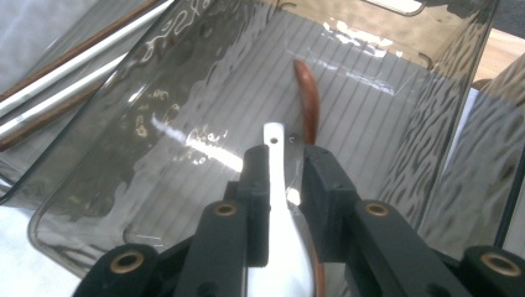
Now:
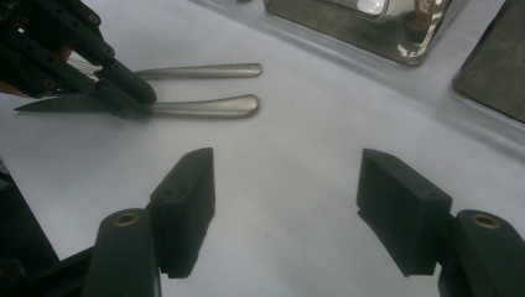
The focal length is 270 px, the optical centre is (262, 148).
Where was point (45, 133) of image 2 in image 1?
out of view
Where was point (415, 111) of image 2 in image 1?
out of view
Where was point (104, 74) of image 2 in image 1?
moved
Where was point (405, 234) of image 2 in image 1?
on the gripper
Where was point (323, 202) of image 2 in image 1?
out of view
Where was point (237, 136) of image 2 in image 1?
out of view
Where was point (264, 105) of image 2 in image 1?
out of view
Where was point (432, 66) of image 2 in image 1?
out of view
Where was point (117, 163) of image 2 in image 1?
out of view
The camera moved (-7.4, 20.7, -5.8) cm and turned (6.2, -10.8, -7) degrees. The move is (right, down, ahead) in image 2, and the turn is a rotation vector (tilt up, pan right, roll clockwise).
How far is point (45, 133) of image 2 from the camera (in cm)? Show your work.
Same point in image 1: out of view, so can't triangulate
Depth by eye ≈ 23.2 cm
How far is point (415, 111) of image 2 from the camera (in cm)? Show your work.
Same point in image 1: out of view, so can't triangulate
Depth by eye ≈ 18.3 cm
